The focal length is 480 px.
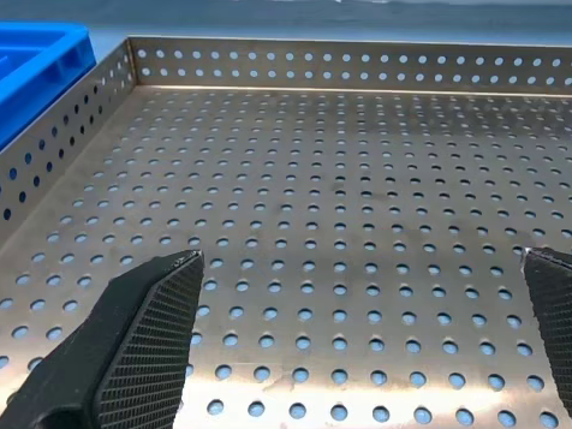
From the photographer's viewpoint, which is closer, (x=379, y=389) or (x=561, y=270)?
(x=561, y=270)

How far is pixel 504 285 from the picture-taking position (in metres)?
0.239

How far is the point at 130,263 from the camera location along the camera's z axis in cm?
26.2

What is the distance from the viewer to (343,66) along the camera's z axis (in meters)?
0.415

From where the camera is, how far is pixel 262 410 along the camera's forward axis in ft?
0.635

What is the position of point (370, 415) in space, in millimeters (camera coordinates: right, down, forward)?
(34, 80, 189)

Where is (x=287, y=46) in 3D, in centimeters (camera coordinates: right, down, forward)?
(0.2, -14.6, 41.1)

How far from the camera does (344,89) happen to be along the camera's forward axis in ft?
1.399

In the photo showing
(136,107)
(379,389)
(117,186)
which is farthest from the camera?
(136,107)

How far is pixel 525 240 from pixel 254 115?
0.229 m

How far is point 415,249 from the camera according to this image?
261mm

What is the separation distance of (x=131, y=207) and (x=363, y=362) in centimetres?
17.6

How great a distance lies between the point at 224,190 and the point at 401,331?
15.0cm

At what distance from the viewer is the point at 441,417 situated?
0.612 ft

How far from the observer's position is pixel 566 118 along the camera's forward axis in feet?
1.232

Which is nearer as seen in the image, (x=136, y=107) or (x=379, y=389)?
(x=379, y=389)

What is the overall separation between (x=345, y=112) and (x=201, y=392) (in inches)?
10.37

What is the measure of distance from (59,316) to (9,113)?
5.38 inches

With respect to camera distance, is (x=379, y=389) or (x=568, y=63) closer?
(x=379, y=389)

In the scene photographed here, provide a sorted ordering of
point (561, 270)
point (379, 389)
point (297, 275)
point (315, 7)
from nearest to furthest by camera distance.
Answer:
point (561, 270), point (379, 389), point (297, 275), point (315, 7)

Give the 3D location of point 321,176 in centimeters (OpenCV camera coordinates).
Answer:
(2.4, -2.6, 32.0)

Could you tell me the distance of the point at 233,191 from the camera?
31.2cm

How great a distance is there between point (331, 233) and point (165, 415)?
0.201 m
